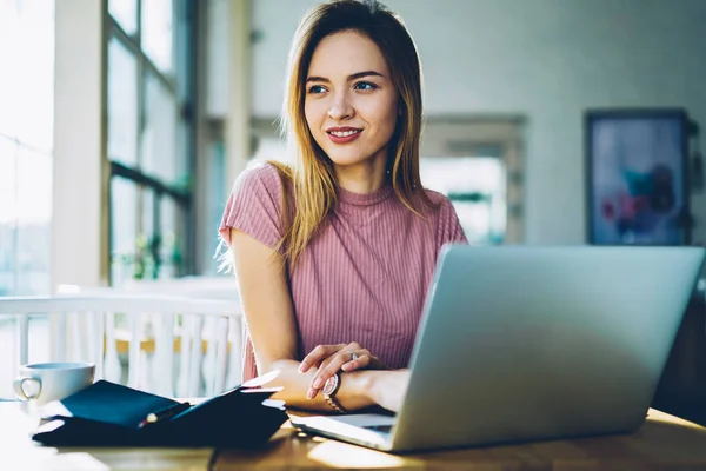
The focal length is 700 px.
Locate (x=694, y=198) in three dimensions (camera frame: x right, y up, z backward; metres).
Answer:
(2.76, 0.30, -5.68)

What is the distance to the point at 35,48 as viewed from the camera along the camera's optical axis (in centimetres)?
258

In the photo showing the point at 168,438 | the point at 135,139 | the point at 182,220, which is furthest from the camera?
the point at 182,220

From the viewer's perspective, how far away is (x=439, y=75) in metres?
5.75

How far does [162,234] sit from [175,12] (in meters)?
1.70

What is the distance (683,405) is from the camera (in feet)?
12.9

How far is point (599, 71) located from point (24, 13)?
4.62 m

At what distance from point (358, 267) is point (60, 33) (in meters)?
2.10

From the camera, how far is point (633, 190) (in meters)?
5.70

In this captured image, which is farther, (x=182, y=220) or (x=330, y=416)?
(x=182, y=220)

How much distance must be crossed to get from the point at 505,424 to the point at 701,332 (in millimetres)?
3736

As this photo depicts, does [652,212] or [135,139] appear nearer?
[135,139]

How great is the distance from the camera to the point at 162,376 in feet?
5.25

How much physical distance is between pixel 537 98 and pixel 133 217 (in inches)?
137

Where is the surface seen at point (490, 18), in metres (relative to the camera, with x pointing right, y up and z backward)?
(1.12, 1.78, -5.76)

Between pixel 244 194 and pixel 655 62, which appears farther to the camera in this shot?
pixel 655 62

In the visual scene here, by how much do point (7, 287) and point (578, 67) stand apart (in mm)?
4793

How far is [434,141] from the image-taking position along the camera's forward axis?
5711 mm

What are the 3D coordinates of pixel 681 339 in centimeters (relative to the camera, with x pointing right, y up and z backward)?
(186, -59, -398)

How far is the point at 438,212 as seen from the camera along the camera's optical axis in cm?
144

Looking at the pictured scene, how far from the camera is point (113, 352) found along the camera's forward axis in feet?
5.47

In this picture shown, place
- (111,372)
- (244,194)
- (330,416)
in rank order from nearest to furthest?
1. (330,416)
2. (244,194)
3. (111,372)

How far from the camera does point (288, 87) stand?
4.36 ft
